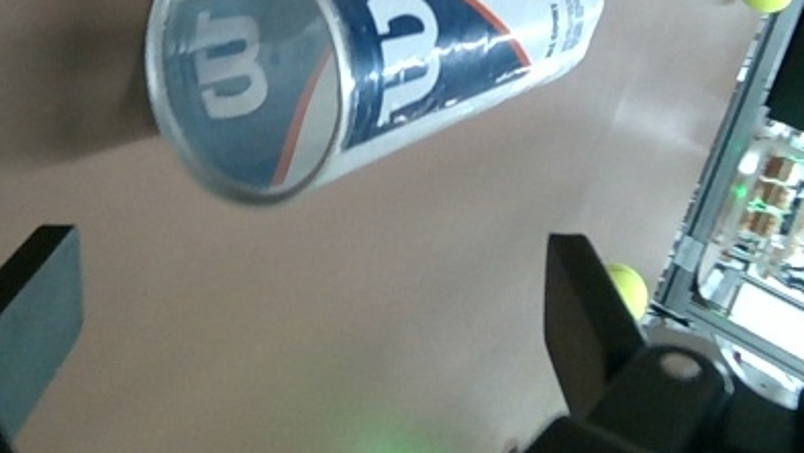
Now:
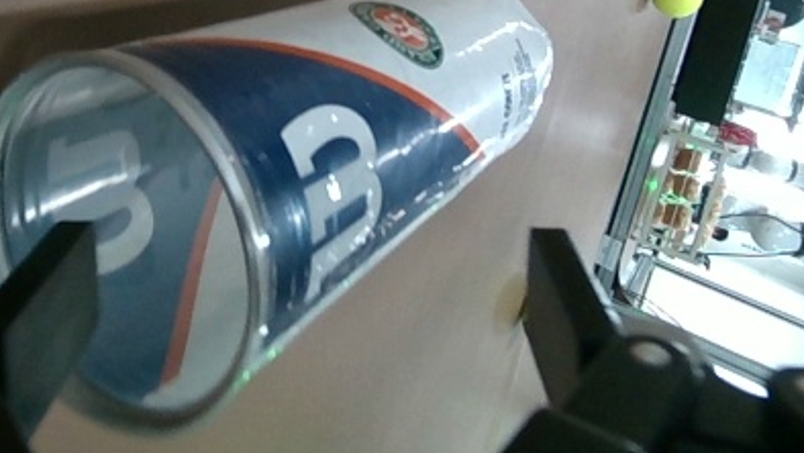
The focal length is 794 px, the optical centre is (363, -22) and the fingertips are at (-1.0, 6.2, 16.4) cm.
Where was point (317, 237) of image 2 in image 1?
[388, 79]
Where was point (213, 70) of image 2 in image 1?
out of view
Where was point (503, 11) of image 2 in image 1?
out of view
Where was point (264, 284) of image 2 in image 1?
[347, 105]
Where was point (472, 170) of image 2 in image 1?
[522, 80]
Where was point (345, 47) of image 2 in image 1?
out of view
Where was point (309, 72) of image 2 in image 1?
out of view
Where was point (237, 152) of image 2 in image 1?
[340, 13]
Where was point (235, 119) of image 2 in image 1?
out of view
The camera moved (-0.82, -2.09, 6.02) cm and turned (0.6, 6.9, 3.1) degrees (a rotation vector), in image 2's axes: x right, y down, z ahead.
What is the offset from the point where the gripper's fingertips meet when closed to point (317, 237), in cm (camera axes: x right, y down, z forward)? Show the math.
Same point in image 1: (388, 79)
Lens distortion: small
Without the rotation = (388, 79) rotated by (-0.6, -6.9, -3.1) degrees = (298, 89)
Disparity in y = 89 - 237 = -148 px
Pixels from centre = 89 - (-22) = 111 px
Depth = (focal length × move down - pixels from centre × move ahead) / disparity = (794 × (-2.09) - 111 × 6.02) / (-148) = (-1659.46 - 668.22) / (-148) = -2327.68 / (-148) = 15.7 cm
Right of the camera = (x - centre x) × depth / focal length = (317 - 363) × 15.7 / 794 = -0.9 cm
Down from the camera = (y - centre y) × depth / focal length = (237 - (-22)) × 15.7 / 794 = 5.1 cm
From the fingertips = (right, down, depth) - fingertips = (-0.9, 5.1, 15.7) - (-1.0, 6.2, 16.4) = (0.1, -1.1, -0.7) cm
Between the fingers? maybe
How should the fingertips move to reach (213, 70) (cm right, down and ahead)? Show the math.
Same point in image 1: out of view, so can't triangulate
Depth by eye ≈ 16.3 cm
Right of the camera = (x - centre x) × depth / focal length = (213 - 363) × 16.3 / 794 = -3.1 cm
Down from the camera = (y - centre y) × depth / focal length = (70 - (-22)) × 16.3 / 794 = 1.9 cm
From the fingertips = (right, down, depth) - fingertips = (-3.1, 1.9, 16.3) - (-1.0, 6.2, 16.4) = (-2.1, -4.3, -0.1) cm
Between the fingers? no
